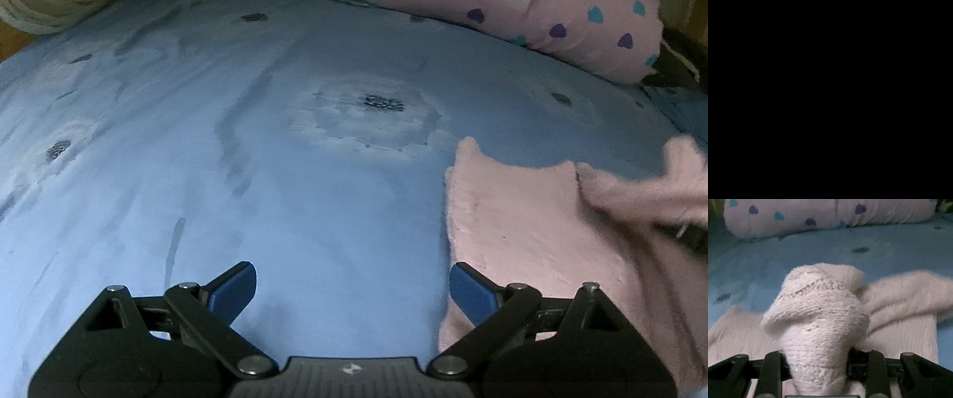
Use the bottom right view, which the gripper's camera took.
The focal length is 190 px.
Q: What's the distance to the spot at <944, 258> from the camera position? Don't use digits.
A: Thirty-eight centimetres.
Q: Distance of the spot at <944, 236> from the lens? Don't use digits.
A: Fifty centimetres.
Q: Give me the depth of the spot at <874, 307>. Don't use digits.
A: Eighteen centimetres.
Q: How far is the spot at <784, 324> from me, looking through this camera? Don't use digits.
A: Ten centimetres.
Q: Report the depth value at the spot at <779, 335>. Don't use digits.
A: Eleven centimetres.
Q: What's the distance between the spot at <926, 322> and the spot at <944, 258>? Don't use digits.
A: Twenty-eight centimetres.
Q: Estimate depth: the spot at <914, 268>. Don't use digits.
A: Thirty-six centimetres.
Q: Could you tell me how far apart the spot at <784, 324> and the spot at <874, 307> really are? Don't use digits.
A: Eleven centimetres.
